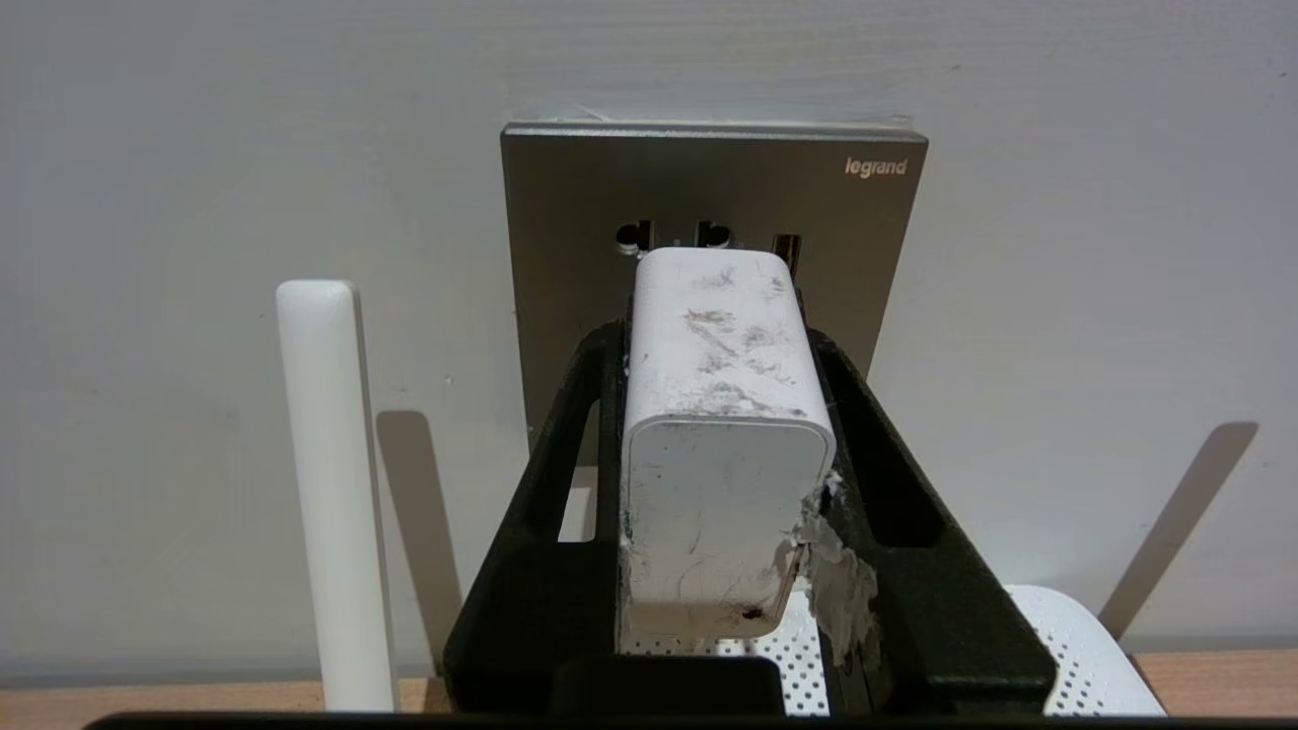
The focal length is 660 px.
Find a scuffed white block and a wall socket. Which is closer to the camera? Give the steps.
Scuffed white block: pixel (727, 437), depth ~ 9.5 cm
Wall socket: pixel (620, 189), depth ~ 13.3 cm
Compare the depths: 9.5 < 13.3
Answer: scuffed white block
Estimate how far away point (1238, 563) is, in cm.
22.1
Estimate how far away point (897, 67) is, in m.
0.133
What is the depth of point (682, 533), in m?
0.105
